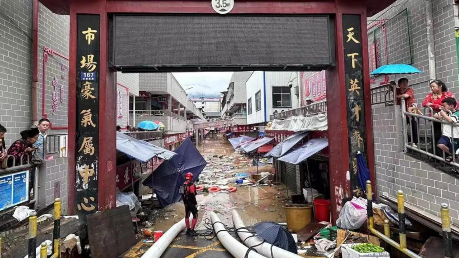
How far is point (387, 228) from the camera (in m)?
4.465
